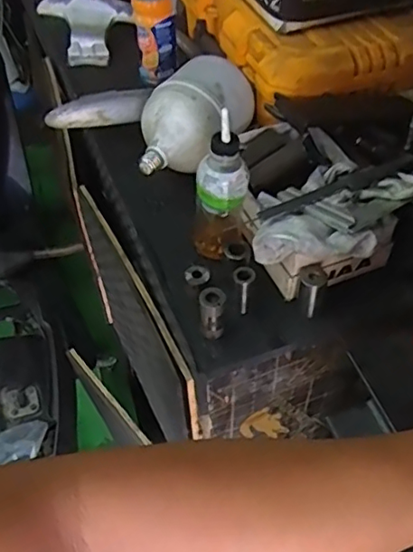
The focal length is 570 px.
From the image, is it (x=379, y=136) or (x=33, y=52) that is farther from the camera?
(x=33, y=52)

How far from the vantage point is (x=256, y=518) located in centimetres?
27.8

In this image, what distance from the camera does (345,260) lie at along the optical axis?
635 millimetres

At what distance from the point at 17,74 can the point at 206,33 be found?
1827mm

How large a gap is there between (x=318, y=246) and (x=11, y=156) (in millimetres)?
1305

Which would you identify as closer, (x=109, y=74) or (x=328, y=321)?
(x=328, y=321)

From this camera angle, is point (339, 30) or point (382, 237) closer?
point (382, 237)

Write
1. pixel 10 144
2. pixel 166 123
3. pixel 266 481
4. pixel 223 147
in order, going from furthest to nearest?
1. pixel 10 144
2. pixel 166 123
3. pixel 223 147
4. pixel 266 481

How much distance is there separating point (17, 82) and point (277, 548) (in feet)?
8.57

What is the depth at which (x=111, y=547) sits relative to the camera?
25.9 centimetres

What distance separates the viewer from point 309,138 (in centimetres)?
73.1

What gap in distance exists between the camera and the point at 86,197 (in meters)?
0.83

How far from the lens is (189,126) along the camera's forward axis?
70.3 centimetres

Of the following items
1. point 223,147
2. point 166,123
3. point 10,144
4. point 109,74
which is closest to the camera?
point 223,147

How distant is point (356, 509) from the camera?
290 mm

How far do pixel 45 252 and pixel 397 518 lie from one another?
1.50 metres

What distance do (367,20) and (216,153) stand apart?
0.38 m

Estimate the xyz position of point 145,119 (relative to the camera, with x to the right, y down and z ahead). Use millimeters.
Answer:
(-78, -200, 732)

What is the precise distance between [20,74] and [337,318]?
2316mm

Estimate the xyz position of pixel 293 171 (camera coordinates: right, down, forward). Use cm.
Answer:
(10.9, -13.1, 71.1)

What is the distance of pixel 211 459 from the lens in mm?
294

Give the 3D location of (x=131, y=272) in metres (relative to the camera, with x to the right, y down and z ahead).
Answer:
(-0.096, -0.004, 0.731)

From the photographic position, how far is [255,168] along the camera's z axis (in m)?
0.68
